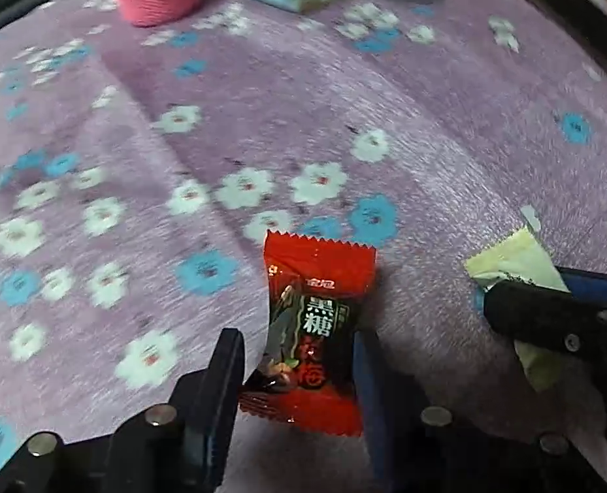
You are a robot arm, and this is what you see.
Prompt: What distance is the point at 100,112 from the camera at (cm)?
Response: 22.3 centimetres

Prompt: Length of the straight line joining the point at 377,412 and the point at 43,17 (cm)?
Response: 52.4 centimetres

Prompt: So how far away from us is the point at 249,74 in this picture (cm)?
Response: 23.0 centimetres

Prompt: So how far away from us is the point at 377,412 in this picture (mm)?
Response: 84 millimetres

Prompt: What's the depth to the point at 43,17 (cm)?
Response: 35.0 centimetres

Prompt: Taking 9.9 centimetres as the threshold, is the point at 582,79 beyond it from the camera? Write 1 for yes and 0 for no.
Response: 1

